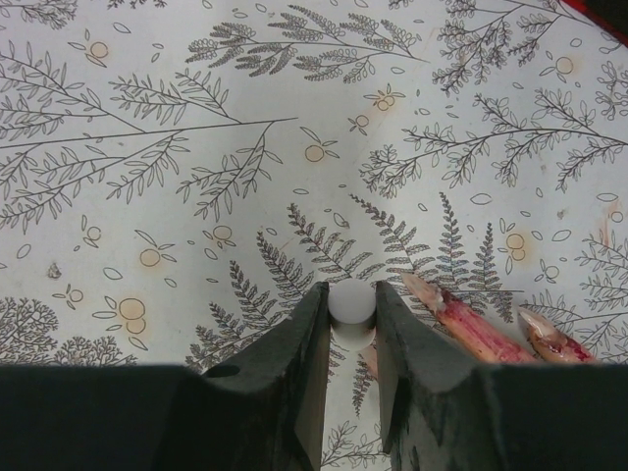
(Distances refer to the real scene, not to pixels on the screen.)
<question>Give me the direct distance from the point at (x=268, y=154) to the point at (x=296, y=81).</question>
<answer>about 4 centimeters</answer>
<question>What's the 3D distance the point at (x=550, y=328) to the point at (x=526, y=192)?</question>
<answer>about 7 centimeters</answer>
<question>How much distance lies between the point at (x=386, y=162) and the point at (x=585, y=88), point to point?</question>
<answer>about 11 centimeters</answer>
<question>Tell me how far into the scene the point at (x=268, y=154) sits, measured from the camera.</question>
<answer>about 20 centimeters</answer>
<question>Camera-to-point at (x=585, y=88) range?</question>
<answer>about 20 centimeters</answer>
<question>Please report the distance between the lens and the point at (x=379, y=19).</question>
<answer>about 20 centimeters</answer>
